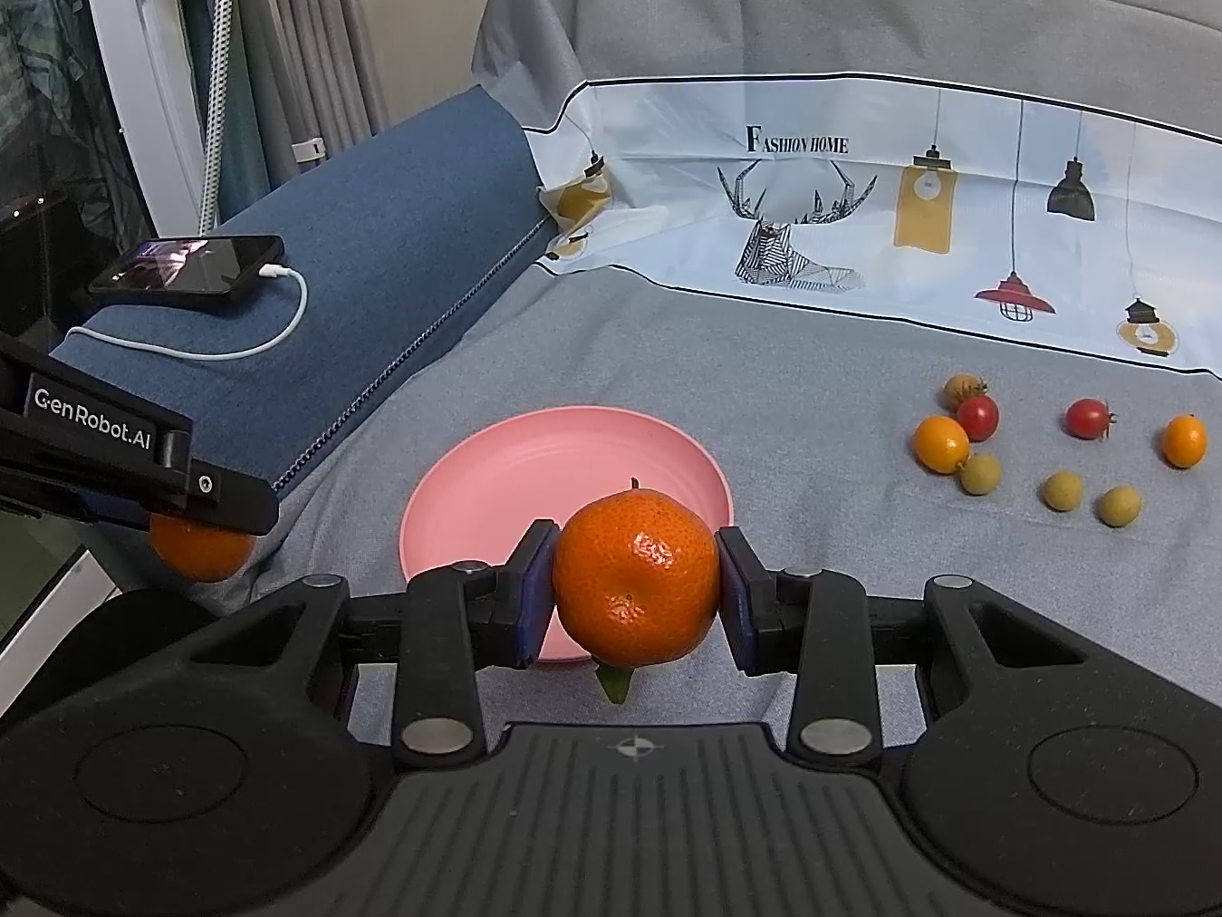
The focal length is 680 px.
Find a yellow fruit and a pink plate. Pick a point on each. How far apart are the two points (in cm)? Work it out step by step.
Yellow fruit: pixel (939, 442), depth ≈ 40.8 cm
Pink plate: pixel (552, 462), depth ≈ 44.8 cm
Offset across the image ≈ 25.3 cm
Depth offset = 44.8 − 40.8 = 4.0 cm
Straight-line distance = √(offset across the image² + depth offset²) = √(25.3² + 4.0²) = 25.6 cm
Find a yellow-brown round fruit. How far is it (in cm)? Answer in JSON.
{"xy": [1060, 491], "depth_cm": 37.0}
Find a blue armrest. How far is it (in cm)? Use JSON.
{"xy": [406, 233], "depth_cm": 51.4}
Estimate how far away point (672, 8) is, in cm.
64.8
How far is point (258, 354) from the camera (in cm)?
38.1
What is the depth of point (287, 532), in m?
0.393
